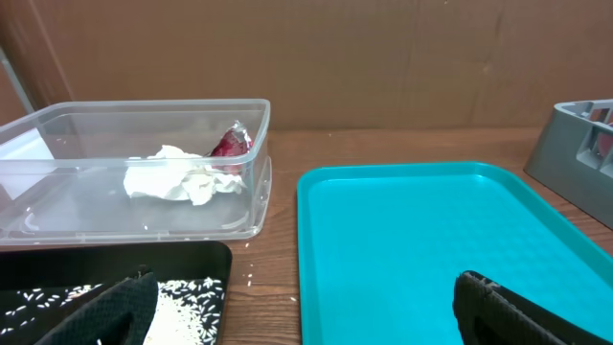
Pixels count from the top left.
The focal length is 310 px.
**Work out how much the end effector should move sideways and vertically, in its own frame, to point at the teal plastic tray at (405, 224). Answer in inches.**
4.6 right, 5.7 down

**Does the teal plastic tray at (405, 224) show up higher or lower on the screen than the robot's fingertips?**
higher

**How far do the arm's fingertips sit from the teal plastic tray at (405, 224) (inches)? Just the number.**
11.7

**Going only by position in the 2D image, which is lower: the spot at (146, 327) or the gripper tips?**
the spot at (146, 327)

